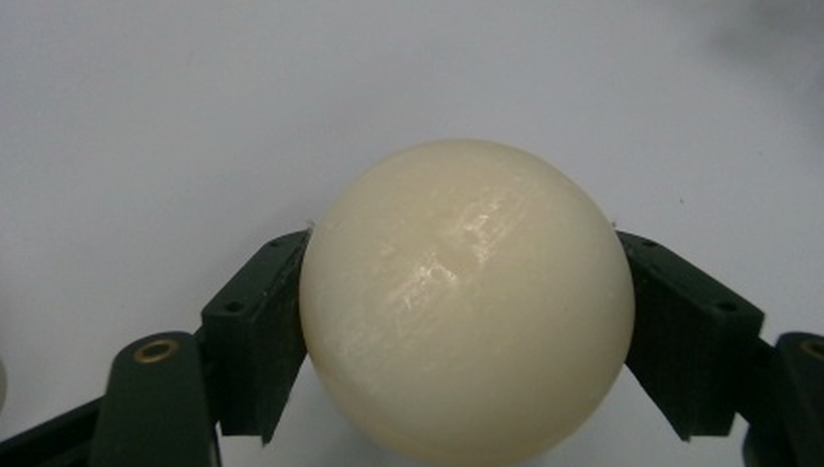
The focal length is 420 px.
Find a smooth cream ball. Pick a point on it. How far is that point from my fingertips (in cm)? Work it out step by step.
Where the fingertips would meet: at (448, 261), depth ~ 11.4 cm
Smooth cream ball: at (467, 306), depth ~ 6.3 cm
Ahead = object depth - fingertip depth = 6.3 - 11.4 = -5.1 cm
Right of the fingertips ~ -0.1 cm
Down from the fingertips ~ 0.3 cm
Straight-line distance = sqrt(ahead**2 + right**2 + down**2) = sqrt((-5.1)**2 + (-0.1)**2 + 0.3**2) = 5.1 cm
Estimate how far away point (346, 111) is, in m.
0.18
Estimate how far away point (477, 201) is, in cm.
7.0
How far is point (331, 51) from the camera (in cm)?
19.4
